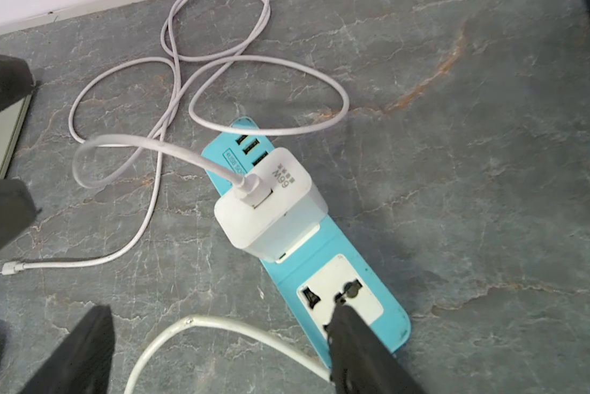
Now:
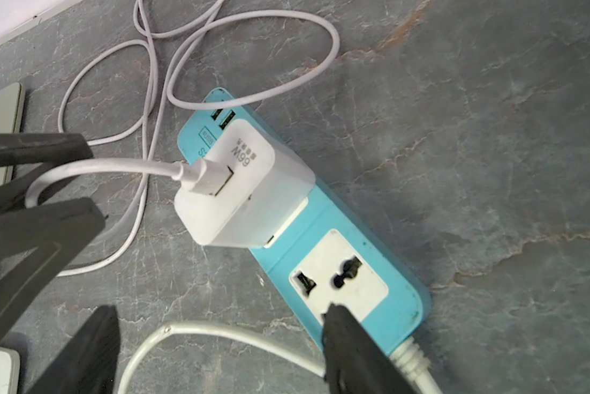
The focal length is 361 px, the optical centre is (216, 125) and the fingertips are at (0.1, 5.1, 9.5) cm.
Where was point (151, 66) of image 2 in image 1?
[175, 84]
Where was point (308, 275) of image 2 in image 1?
[314, 291]
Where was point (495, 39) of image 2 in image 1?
[480, 122]
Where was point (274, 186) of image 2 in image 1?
[301, 209]
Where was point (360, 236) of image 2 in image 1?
[363, 262]
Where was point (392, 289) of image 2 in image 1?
[386, 310]
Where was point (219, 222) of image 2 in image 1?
[256, 231]
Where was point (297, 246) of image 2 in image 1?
[306, 265]
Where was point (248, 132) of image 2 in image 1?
[289, 159]
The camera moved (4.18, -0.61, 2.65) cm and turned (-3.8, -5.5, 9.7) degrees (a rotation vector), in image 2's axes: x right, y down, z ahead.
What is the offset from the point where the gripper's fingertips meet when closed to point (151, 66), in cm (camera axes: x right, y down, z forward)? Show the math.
Same point in image 1: (175, 84)
Lens distortion: small
Corrected for the turn = (175, 84) rotated by (3.8, 5.5, -9.7) degrees = (201, 65)
Disparity in x = 201 - 151 = 50 px
Pixels from centre = 201 - 216 = -15 px
Depth = (focal length * move right - pixels from centre * move ahead) / disparity = (361 * 4.18 - (-15) * 2.65) / 50 = (1508.98 - (-39.75)) / 50 = 1548.73 / 50 = 31.0 cm
Right of the camera ~ -5.5 cm
Down from the camera ~ -4.7 cm
From the fingertips = (right, down, depth) - fingertips = (-5.5, -4.7, 31.0) - (0.1, 5.1, 9.5) = (-5.6, -9.8, 21.5) cm
Would the fingertips close on that exact spot? no
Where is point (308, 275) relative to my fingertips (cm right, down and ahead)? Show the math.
Same point in image 1: (314, 291)
Lens distortion: small
Corrected for the turn = (314, 291) rotated by (3.8, 5.5, -9.7) degrees = (374, 246)
Disparity in x = 374 - 308 = 66 px
Pixels from centre = 374 - 216 = 158 px
Depth = (focal length * move right - pixels from centre * move ahead) / disparity = (361 * 4.18 - 158 * 2.65) / 66 = (1508.98 - 418.7) / 66 = 1090.28 / 66 = 16.5 cm
Right of the camera ~ 4.2 cm
Down from the camera ~ 6.4 cm
From the fingertips = (right, down, depth) - fingertips = (4.2, 6.4, 16.5) - (0.1, 5.1, 9.5) = (4.1, 1.3, 7.0) cm
Would the fingertips close on that exact spot? no
